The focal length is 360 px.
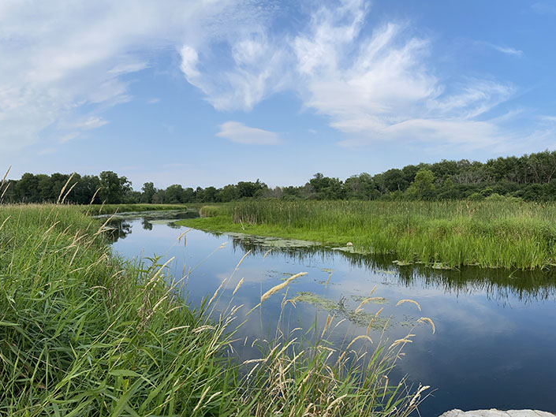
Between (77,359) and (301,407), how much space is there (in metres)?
1.12

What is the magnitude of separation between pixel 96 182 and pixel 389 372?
6170 centimetres

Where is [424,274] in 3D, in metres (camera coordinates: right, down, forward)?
(3.08, 1.42, 8.18)

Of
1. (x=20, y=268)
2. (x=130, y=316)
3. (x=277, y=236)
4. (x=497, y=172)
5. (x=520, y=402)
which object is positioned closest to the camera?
(x=20, y=268)

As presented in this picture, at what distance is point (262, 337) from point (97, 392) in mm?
3124

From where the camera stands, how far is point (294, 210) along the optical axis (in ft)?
55.9

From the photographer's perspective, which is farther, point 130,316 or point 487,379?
point 487,379

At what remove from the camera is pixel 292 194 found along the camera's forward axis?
6200 centimetres

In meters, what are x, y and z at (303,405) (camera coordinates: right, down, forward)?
(0.12, 1.01, 1.89)

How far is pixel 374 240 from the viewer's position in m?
11.0

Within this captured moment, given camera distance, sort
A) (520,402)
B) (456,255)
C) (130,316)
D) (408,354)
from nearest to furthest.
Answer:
(130,316), (520,402), (408,354), (456,255)

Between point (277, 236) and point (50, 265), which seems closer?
point (50, 265)

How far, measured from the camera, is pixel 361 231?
14.0m

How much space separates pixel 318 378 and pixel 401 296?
435cm

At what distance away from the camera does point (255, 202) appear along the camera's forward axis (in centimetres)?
1961

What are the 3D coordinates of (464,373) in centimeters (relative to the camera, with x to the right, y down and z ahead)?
(189, 170, 398)

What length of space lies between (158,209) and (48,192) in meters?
18.1

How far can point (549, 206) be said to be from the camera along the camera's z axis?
14.2 meters

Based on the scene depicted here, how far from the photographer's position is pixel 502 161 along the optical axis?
200ft

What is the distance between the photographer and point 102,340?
6.29 ft

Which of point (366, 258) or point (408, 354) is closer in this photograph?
point (408, 354)

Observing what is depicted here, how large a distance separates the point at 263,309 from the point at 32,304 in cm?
402

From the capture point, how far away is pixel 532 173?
57.9m
